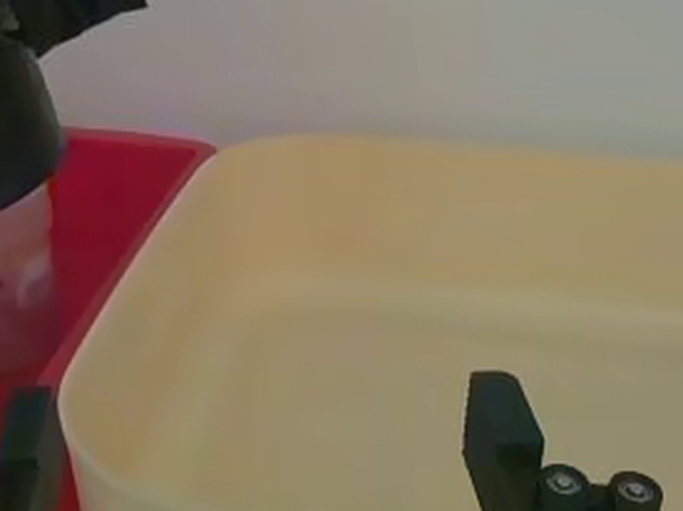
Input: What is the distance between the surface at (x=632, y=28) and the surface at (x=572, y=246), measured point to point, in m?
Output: approx. 0.111 m
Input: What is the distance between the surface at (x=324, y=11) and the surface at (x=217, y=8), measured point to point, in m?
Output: approx. 0.054 m
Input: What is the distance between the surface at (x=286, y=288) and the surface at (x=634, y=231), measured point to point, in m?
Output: approx. 0.152 m
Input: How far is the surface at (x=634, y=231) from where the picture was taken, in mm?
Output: approx. 429 mm
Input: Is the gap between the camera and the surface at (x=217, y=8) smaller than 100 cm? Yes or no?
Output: yes
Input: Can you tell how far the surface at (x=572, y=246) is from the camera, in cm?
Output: approx. 43.5 cm
